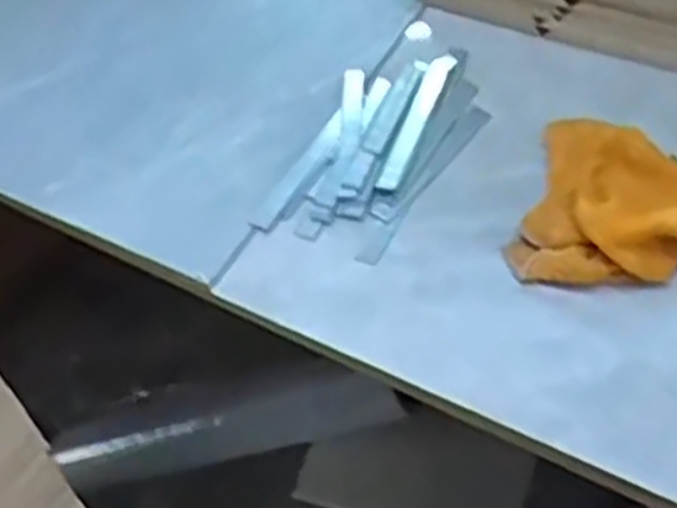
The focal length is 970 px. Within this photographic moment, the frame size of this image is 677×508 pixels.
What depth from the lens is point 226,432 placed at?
3.658 feet

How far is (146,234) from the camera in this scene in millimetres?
594

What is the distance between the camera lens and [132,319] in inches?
44.90

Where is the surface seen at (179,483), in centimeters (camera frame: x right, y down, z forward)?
(-18.3, 26.5, 112.6)

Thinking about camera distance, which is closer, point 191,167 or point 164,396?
point 191,167

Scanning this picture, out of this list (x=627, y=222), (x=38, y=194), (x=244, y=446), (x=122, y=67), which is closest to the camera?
(x=627, y=222)

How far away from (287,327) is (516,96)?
23.3 cm

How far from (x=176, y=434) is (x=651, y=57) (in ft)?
2.29

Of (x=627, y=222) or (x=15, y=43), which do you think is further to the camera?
(x=15, y=43)

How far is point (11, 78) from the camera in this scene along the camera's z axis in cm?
67.8

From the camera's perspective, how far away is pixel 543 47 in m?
0.68

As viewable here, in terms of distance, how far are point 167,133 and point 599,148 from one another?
0.28m

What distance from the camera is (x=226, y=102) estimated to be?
0.66 m

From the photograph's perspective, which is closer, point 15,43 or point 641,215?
point 641,215

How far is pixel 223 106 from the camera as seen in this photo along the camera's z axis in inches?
25.69

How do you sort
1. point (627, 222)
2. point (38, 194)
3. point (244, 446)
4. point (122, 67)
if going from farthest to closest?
point (244, 446) > point (122, 67) > point (38, 194) > point (627, 222)

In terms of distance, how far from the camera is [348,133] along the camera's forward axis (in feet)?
2.06

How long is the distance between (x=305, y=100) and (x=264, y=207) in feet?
0.31

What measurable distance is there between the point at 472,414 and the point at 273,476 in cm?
64.1

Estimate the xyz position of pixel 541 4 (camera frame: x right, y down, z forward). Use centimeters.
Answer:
(14.0, -17.2, 66.2)

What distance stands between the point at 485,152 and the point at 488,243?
0.258 ft

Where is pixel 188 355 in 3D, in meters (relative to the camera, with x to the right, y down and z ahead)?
(-0.175, 0.118, 1.134)

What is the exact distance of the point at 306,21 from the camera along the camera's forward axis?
70.0 cm
